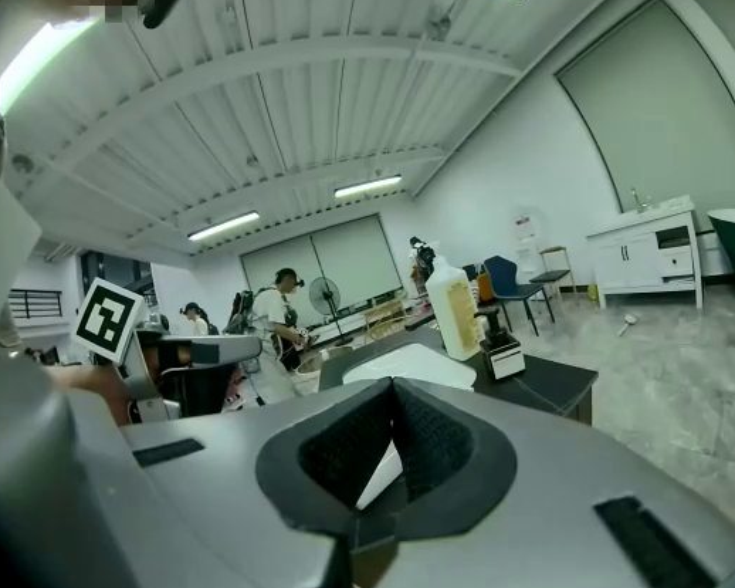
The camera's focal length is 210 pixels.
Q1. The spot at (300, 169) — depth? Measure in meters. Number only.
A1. 2.77

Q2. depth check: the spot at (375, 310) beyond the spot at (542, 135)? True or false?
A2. true

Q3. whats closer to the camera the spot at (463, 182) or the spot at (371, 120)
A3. spot at (371, 120)

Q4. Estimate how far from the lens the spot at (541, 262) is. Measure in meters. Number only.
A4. 2.18

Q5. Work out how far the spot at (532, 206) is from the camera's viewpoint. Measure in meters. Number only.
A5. 2.18

